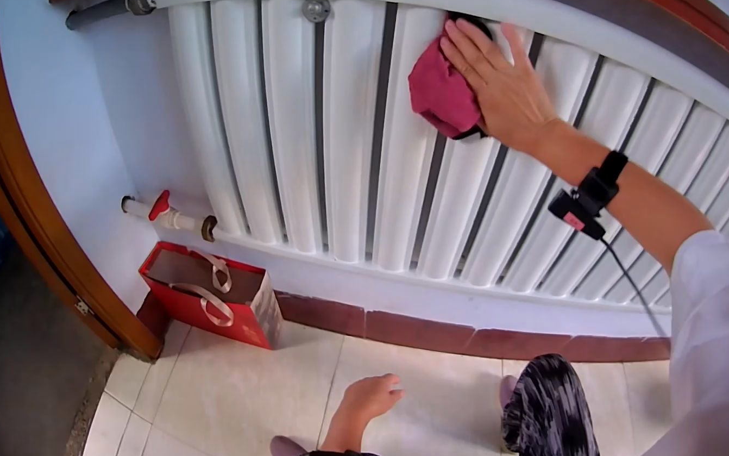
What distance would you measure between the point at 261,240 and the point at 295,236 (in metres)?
0.089

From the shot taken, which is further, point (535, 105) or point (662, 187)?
point (535, 105)

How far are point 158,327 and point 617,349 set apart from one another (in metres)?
1.500

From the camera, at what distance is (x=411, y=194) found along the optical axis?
49.5cm

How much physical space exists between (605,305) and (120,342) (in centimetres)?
137.2

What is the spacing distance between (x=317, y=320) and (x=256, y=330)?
0.205m

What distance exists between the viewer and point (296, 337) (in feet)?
3.240

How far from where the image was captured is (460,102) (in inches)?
12.45

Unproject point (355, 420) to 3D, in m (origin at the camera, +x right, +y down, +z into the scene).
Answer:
(-0.019, 0.249, 0.384)

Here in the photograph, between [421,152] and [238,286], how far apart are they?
0.607m

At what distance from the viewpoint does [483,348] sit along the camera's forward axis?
0.910 meters

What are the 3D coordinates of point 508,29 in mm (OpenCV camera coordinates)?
(141, -203, 274)

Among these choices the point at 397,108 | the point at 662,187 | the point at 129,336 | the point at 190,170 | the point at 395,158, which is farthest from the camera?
the point at 129,336

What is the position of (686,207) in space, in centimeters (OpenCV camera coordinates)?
(30.2, -1.4, 20.7)

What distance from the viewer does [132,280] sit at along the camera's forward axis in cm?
76.7

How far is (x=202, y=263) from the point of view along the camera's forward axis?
33.40 inches

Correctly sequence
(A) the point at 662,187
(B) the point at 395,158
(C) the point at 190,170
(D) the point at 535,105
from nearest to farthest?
(A) the point at 662,187 → (D) the point at 535,105 → (B) the point at 395,158 → (C) the point at 190,170

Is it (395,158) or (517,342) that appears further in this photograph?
(517,342)

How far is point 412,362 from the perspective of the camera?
36.59 inches

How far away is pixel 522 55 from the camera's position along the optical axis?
28.4 cm

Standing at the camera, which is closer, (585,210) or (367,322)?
(585,210)

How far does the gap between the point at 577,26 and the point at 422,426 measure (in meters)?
0.939

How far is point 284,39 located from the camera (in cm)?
36.0
